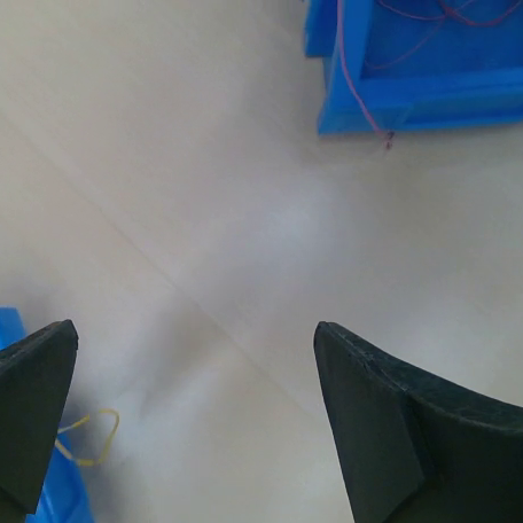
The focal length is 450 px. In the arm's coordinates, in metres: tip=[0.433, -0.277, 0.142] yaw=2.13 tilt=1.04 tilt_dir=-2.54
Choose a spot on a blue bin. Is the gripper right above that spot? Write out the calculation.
Blue bin: at (508, 71)
Where the gripper would land: (216, 338)
Gap right in the image ≈ 0.147 m
Gap up in the image ≈ 0.127 m
Image right, in the arm's axes = (cos(yaw), sin(yaw)) = (cos(2.13), sin(2.13)) = (-0.531, 0.848)
Image up, in the arm's axes = (-sin(yaw), cos(yaw)) = (-0.848, -0.531)
Move = gap right × image right + gap up × image up = 0.147 × (-0.531, 0.848) + 0.127 × (-0.848, -0.531) = (-0.186, 0.057) m
New position = tip + move = (0.433, -0.277) + (-0.186, 0.057) = (0.247, -0.220) m
Length of the move = √((-0.186)² + 0.057²) = 0.195 m
Lined up (within 0.02 m)? 0.195 ≥ 0.02, so no
